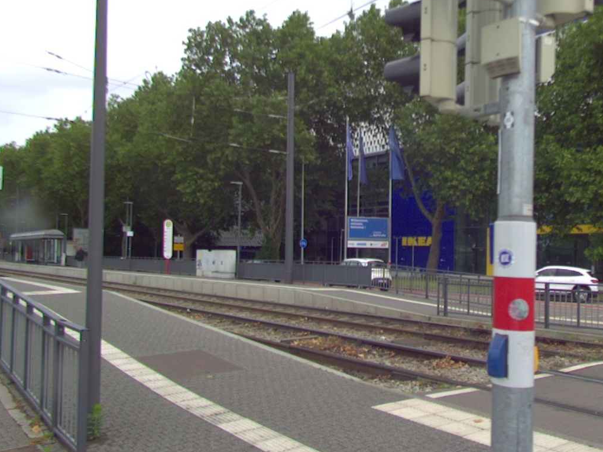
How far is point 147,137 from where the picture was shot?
5464 cm

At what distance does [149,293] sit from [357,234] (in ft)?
58.1

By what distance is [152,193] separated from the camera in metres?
61.0

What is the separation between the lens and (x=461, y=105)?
3.01m

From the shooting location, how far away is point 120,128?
66.6 metres

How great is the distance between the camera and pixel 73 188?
2592 inches

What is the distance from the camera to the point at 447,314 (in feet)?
50.2

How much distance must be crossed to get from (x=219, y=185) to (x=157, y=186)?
21.4 meters

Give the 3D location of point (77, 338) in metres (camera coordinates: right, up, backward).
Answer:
(-3.25, -1.60, -9.02)

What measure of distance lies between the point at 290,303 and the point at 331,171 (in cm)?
2989

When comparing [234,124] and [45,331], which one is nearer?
[45,331]

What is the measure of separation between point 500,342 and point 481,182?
26079 mm

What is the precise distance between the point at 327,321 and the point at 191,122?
34181 millimetres

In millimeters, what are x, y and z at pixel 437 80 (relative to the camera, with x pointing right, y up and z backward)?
(639, 662, -2714)

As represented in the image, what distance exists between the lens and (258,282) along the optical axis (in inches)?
1083

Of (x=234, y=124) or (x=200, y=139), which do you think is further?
(x=200, y=139)

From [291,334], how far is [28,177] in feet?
268

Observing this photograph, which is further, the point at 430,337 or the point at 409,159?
the point at 409,159

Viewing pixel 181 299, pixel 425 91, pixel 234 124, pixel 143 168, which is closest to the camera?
pixel 425 91

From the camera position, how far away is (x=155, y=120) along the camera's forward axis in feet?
188

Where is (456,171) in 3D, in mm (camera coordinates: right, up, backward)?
(9767, 3379, -36353)

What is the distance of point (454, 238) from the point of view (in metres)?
65.2

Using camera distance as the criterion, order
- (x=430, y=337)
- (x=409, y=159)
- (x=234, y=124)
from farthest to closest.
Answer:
(x=409, y=159) → (x=234, y=124) → (x=430, y=337)
